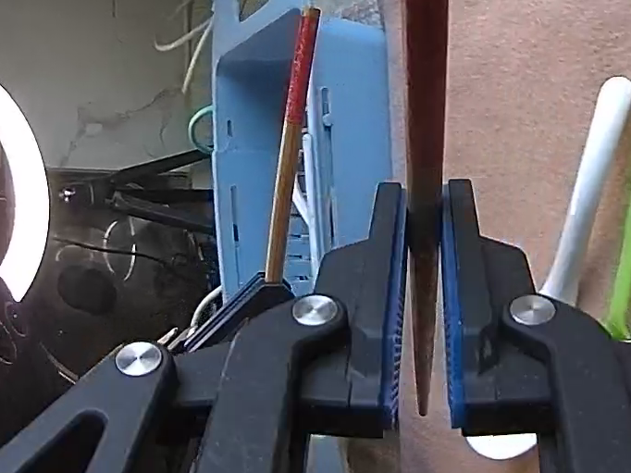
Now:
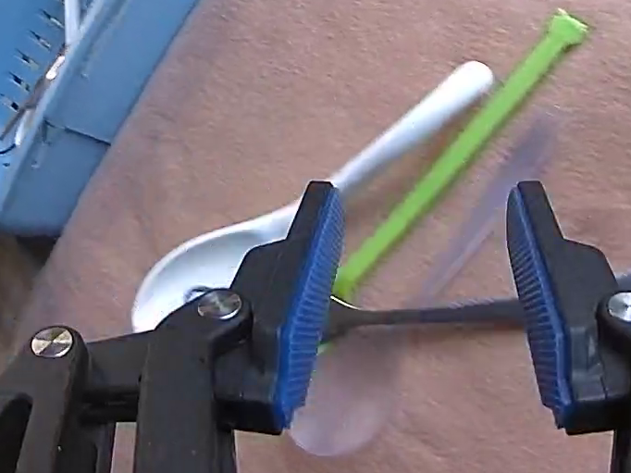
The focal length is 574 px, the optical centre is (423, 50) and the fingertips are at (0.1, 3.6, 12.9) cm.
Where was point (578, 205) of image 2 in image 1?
out of view
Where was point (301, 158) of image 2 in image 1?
[533, 239]
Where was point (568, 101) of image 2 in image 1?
out of view
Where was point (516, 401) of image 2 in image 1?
out of view
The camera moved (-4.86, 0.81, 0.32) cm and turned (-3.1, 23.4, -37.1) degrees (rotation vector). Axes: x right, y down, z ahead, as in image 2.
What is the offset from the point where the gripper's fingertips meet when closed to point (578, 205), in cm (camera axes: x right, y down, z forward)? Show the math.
Match in image 1: out of view, so can't triangulate
Estimated depth ≈ 18.7 cm
Right of the camera ≈ 5.3 cm
Down from the camera ≈ 5.3 cm
From the fingertips = (right, down, depth) - fingertips = (5.3, 5.3, 18.7) - (0.1, 3.6, 12.9) = (5.2, 1.7, 5.8) cm
Would closing now pinch that exact spot? no
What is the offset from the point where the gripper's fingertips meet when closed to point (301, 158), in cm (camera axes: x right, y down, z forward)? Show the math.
Match in image 1: (533, 239)
Lens distortion: small
With the camera's turn undone = (533, 239) rotated by (3.1, -23.4, 37.1) degrees = (179, 168)
Parallax in x = 179 - 301 = -122 px
Pixels from centre = 179 - 423 = -244 px
Depth = (focal length * move right - pixels from centre * move ahead) / parallax = (574 * (-4.86) - (-244) * 0.32) / (-122) = (-2789.64 - (-78.08)) / (-122) = -2711.56 / (-122) = 22.2 cm
Right of the camera ≈ -4.9 cm
Down from the camera ≈ 4.3 cm
From the fingertips = (right, down, depth) - fingertips = (-4.9, 4.3, 22.2) - (0.1, 3.6, 12.9) = (-5.0, 0.7, 9.3) cm
Would closing now pinch that exact spot? no
